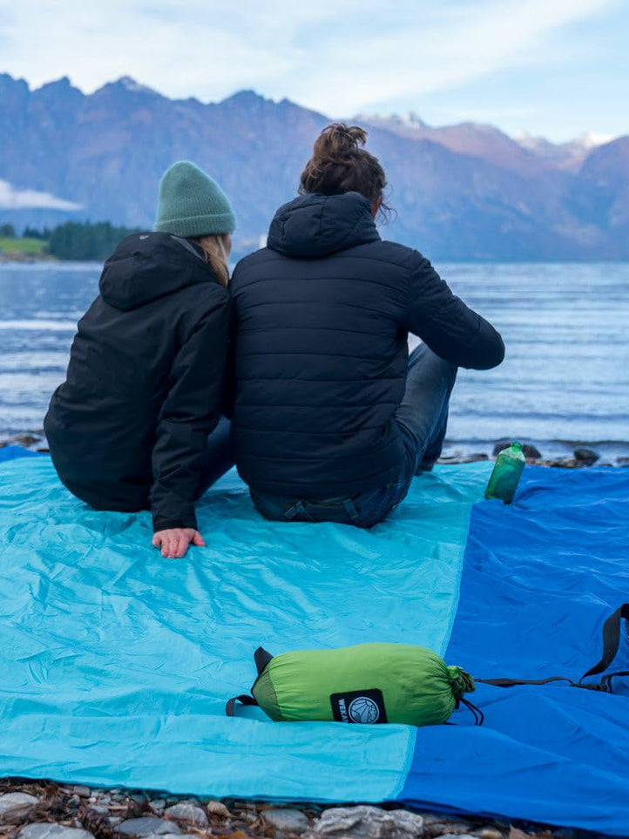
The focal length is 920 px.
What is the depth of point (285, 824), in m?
2.609
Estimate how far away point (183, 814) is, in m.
2.664
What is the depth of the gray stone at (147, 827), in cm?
260.2
